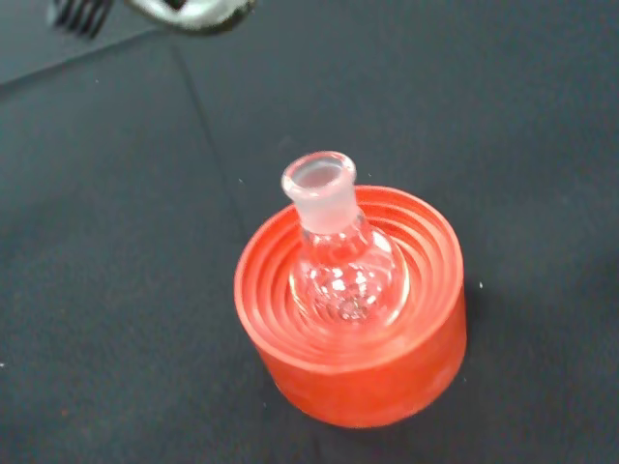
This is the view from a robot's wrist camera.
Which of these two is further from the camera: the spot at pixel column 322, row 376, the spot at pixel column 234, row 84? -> The spot at pixel column 234, row 84.
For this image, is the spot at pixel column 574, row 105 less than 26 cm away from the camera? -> No.
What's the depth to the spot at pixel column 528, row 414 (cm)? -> Around 23.7 cm.
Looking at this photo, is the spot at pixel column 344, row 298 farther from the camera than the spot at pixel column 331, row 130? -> No.
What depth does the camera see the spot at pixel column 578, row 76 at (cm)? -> Around 36.7 cm.
